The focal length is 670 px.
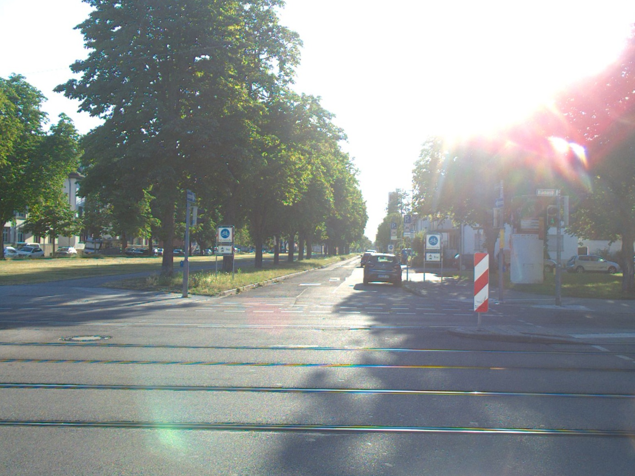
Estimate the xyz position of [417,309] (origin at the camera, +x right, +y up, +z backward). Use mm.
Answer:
(2641, -1812, -17526)

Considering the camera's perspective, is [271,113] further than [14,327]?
Yes

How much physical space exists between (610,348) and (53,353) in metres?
8.29

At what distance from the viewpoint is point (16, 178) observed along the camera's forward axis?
2248 inches

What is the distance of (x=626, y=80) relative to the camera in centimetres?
2025

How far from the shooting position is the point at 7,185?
169 ft

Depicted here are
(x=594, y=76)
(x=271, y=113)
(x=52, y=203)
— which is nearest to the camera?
(x=594, y=76)

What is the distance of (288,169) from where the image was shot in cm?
4282

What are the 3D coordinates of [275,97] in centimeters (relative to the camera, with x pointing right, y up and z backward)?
(-222, 716, -3561)

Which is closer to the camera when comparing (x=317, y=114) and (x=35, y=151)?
(x=317, y=114)

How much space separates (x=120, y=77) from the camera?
86.7 feet

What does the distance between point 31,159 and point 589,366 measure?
2210 inches

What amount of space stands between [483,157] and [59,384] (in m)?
27.3

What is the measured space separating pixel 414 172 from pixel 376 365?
3477 cm

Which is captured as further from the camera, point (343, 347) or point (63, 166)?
point (63, 166)

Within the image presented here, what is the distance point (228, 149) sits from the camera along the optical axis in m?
25.3

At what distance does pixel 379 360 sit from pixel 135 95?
62.4ft

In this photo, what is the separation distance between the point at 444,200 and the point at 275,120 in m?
10.1

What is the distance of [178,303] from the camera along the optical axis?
19181mm

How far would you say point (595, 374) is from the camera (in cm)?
795

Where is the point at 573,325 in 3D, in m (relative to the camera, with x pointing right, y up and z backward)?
(5.42, -1.77, -14.01)

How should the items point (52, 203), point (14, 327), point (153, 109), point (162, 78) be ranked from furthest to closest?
point (52, 203) > point (162, 78) > point (153, 109) > point (14, 327)

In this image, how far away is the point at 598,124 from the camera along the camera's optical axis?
20.3 m
